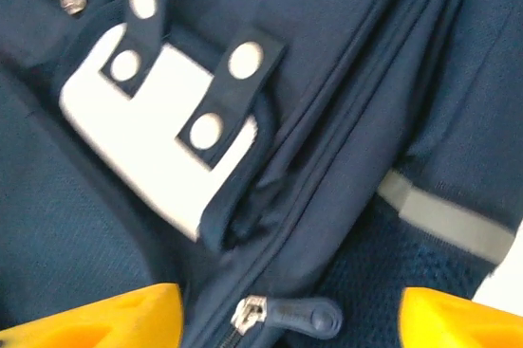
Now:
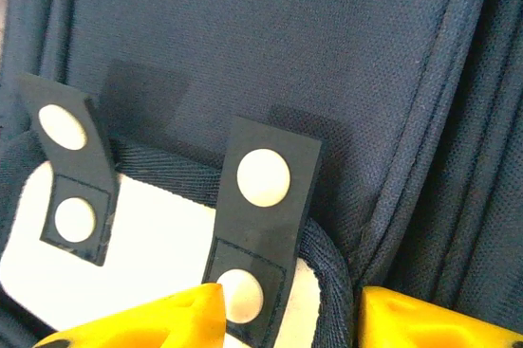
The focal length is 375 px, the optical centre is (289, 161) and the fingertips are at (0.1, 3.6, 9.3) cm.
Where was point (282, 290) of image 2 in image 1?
[234, 130]
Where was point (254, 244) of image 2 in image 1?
[227, 100]
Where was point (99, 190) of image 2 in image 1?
[148, 49]
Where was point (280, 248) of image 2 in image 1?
[240, 105]
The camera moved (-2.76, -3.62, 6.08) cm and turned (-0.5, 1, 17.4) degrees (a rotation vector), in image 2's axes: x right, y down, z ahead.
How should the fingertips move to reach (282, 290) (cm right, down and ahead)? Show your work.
Same point in image 1: (234, 130)
Lens distortion: small
With the camera's turn undone = (234, 130) rotated by (0.5, -1, -17.4) degrees = (220, 146)
Shift in y = 146 - 290 = -144 px
Pixels from centre = 146 - 161 = -15 px
Depth = (focal length * move down - pixels from centre * move ahead) / shift = (375 * (-3.62) - (-15) * 6.08) / (-144) = (-1357.5 - (-91.2)) / (-144) = -1266.3 / (-144) = 8.8 cm
Right of the camera = (x - centre x) * depth / focal length = (282 - 289) * 8.8 / 375 = -0.2 cm
Down from the camera = (y - centre y) * depth / focal length = (290 - 161) * 8.8 / 375 = 3.0 cm
From the fingertips = (right, down, depth) - fingertips = (-0.2, 3.0, 8.8) - (0.1, 3.6, 9.3) = (-0.3, -0.6, -0.5) cm
Between the fingers? yes
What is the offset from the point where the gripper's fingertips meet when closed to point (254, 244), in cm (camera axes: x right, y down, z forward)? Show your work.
Same point in image 1: (227, 100)
Lens distortion: small
With the camera's turn undone = (227, 100) rotated by (0.5, -1, -17.4) degrees = (204, 119)
Shift in y = 119 - 244 = -125 px
Pixels from centre = 119 - 161 = -42 px
Depth = (focal length * move down - pixels from centre * move ahead) / shift = (375 * (-3.62) - (-42) * 6.08) / (-125) = (-1357.5 - (-255.36)) / (-125) = -1102.14 / (-125) = 8.8 cm
Right of the camera = (x - centre x) * depth / focal length = (254 - 289) * 8.8 / 375 = -0.8 cm
Down from the camera = (y - centre y) * depth / focal length = (244 - 161) * 8.8 / 375 = 1.9 cm
From the fingertips = (right, down, depth) - fingertips = (-0.8, 1.9, 8.8) - (0.1, 3.6, 9.3) = (-0.9, -1.7, -0.5) cm
Between the fingers? maybe
